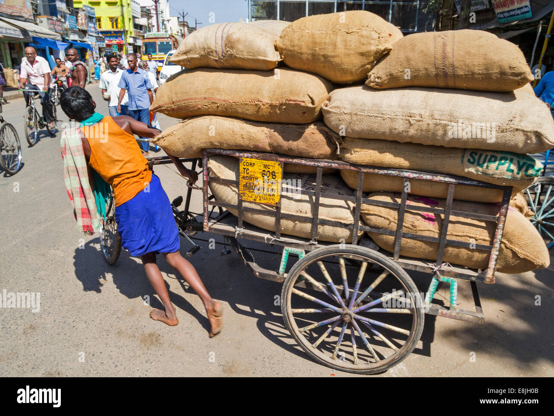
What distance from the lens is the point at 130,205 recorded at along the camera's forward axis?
102 inches

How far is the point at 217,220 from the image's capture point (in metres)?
2.91

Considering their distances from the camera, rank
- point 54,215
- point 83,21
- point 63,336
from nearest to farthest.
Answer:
1. point 63,336
2. point 54,215
3. point 83,21

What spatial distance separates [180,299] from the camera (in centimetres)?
324

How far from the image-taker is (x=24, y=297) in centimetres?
313

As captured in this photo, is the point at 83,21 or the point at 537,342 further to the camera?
the point at 83,21

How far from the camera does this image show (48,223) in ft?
14.5

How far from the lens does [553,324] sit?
2.93 meters

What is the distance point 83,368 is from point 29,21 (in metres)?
26.1

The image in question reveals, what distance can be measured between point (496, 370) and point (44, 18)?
1198 inches

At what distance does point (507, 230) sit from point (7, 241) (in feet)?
15.2

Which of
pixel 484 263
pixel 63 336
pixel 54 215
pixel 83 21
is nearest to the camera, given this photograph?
pixel 484 263

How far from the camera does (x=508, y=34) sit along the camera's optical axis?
9513mm

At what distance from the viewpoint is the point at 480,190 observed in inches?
82.5

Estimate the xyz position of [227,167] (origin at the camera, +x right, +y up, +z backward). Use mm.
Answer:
(-357, 293, -2659)

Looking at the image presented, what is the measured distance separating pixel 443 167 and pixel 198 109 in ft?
5.42

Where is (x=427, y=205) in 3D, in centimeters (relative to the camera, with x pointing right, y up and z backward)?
(90, 1, -221)

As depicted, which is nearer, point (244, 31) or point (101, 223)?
point (244, 31)

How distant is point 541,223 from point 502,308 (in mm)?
1425

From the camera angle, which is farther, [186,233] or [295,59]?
[186,233]

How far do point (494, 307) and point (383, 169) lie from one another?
6.15ft

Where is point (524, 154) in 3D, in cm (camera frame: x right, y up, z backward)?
(132, 29, -196)

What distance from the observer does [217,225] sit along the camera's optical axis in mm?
2780
